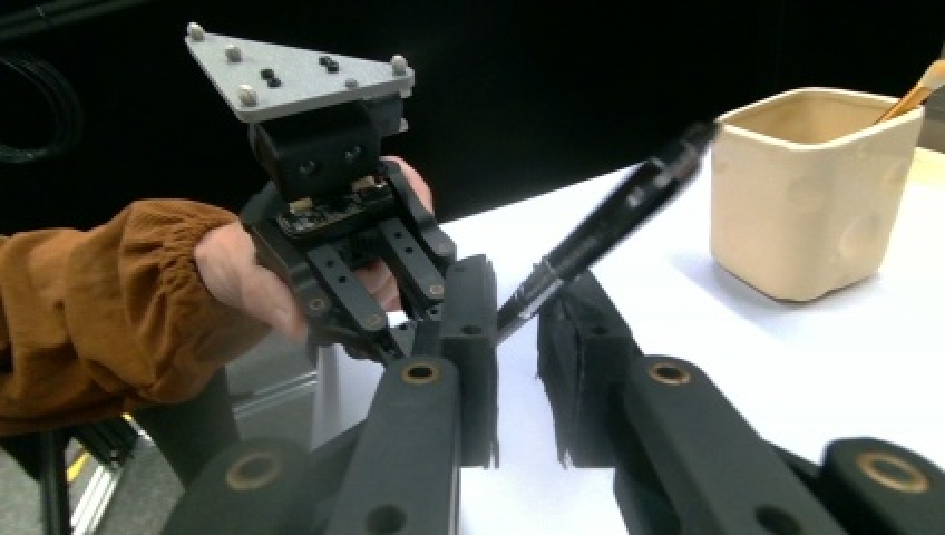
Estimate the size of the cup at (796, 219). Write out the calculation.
Actual size ≈ 13.7 cm
Endpoints: (779, 297), (827, 88)
Size in the image = sqrt((827 - 779)^2 + (297 - 88)^2) = 214 px
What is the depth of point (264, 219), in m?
0.203
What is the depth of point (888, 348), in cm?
26.5
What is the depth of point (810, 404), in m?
0.250
